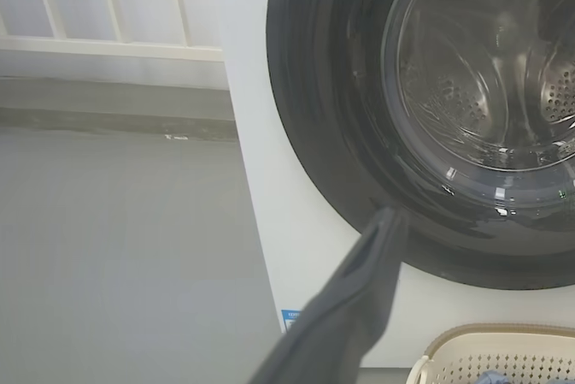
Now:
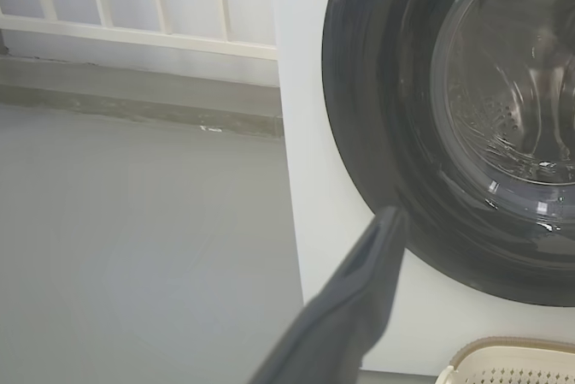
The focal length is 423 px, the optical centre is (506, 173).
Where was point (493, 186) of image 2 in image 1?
[451, 172]
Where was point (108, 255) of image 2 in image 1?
[76, 271]
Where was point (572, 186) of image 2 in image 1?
[535, 171]
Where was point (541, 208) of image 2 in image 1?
[499, 193]
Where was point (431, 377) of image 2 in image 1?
[405, 369]
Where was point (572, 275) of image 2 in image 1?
[539, 259]
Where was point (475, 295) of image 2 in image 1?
[447, 285]
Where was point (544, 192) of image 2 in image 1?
[504, 177]
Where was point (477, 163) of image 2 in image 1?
[438, 154]
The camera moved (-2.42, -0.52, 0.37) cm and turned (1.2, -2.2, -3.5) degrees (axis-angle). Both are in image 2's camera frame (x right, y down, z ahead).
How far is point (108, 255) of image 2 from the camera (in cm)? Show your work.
In image 1: (76, 271)
Lens distortion: too large to triangulate
Estimated depth ~ 76.9 cm
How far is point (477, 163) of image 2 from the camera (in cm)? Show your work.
In image 1: (438, 154)
Lens distortion: small
Corrected for the turn = (438, 154) rotated by (-1.2, 2.2, 3.5) degrees = (456, 159)
Shift in x = 456 - 477 = -21 px
Pixels from centre = 456 - 506 = -50 px
Depth = (focal length * move right - pixels from centre * move ahead) / shift = (423 * (-2.42) - (-50) * 0.37) / (-21) = (-1023.66 - (-18.5)) / (-21) = -1005.16 / (-21) = 47.9 cm
